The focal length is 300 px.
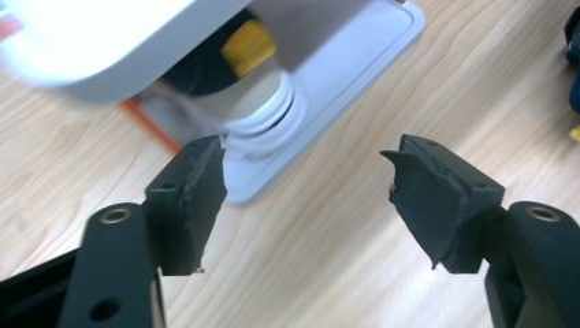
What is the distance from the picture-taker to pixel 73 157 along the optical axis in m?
0.27

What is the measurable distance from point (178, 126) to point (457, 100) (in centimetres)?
24.3

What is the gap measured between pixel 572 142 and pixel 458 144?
0.08 m

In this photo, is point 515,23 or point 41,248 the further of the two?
point 515,23

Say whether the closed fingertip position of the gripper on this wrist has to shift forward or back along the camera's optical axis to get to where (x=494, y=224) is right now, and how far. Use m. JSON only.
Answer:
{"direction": "back", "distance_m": 0.032}

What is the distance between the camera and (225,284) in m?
0.22

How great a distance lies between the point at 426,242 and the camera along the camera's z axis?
0.09 m

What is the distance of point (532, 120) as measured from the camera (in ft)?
0.78

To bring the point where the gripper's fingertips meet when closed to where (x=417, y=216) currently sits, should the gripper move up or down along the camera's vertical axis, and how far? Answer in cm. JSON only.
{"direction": "down", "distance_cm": 2.2}

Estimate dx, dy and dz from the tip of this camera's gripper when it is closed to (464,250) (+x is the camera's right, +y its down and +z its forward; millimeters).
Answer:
(43, 29, -26)

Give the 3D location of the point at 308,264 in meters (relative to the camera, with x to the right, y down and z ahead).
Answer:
(0.014, 0.074, 0.220)

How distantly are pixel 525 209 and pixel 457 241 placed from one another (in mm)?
18

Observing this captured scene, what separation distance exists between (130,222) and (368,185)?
0.19 metres

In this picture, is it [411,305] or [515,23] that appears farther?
[515,23]

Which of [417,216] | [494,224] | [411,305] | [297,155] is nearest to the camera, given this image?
[494,224]

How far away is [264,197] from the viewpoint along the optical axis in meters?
0.24

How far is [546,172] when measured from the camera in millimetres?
224

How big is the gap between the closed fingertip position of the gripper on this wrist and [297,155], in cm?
13.6

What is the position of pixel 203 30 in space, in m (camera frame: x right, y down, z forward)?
(-0.036, -0.056, 0.123)

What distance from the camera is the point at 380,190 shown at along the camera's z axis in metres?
0.23

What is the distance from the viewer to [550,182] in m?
0.22

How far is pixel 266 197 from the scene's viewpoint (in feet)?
0.79

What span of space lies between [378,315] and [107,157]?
0.26 meters

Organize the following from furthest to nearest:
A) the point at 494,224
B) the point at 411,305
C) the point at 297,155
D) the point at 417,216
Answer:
the point at 297,155 → the point at 411,305 → the point at 417,216 → the point at 494,224

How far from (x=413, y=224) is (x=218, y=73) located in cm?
13.6

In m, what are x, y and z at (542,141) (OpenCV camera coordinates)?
(0.198, -0.018, 0.232)

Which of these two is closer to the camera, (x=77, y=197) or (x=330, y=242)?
(x=330, y=242)
